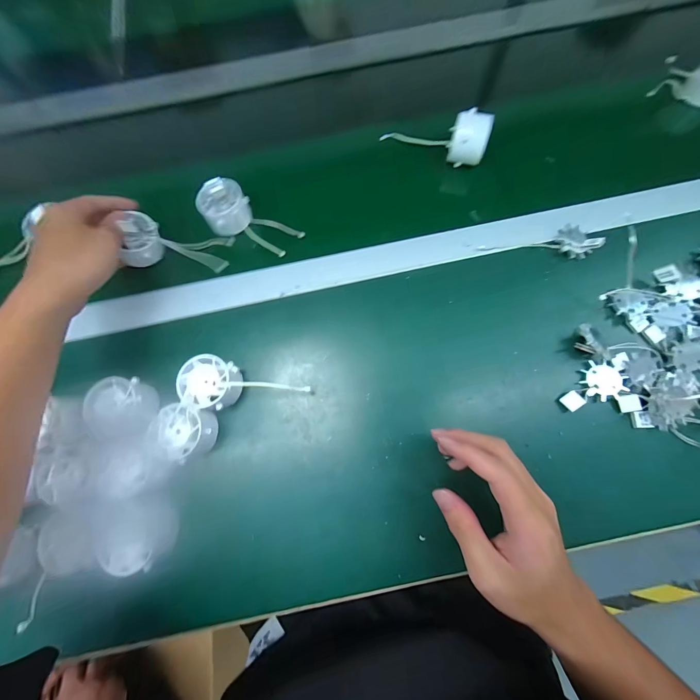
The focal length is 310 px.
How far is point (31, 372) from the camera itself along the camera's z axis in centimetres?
23.7

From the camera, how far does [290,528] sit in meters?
0.299

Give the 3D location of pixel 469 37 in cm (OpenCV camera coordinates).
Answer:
(25.8, -67.5, 67.7)

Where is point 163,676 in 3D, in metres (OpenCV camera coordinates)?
(-0.311, 0.542, 0.521)

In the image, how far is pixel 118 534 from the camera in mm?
269

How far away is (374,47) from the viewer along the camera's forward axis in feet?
2.351

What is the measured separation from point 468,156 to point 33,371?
47.0cm

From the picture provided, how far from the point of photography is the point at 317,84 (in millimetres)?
774

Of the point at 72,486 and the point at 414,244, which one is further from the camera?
the point at 414,244

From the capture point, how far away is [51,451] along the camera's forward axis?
0.287m

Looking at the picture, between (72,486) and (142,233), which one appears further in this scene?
(142,233)

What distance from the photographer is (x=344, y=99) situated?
798 mm

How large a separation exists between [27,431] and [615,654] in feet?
1.525

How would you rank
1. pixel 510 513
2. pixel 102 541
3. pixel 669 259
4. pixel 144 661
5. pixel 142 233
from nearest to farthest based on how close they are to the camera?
pixel 510 513, pixel 102 541, pixel 142 233, pixel 669 259, pixel 144 661

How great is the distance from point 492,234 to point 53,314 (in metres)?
0.428

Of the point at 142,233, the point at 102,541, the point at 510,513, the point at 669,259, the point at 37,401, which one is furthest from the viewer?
the point at 669,259

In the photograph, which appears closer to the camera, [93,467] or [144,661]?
[93,467]

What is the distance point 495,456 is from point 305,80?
37.05 inches

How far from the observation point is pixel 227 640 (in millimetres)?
581

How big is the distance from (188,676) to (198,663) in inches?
0.73

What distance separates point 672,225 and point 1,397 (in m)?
0.710

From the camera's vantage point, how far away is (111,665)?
1.581ft

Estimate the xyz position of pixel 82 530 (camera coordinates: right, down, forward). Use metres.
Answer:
(-0.230, 0.156, 0.270)
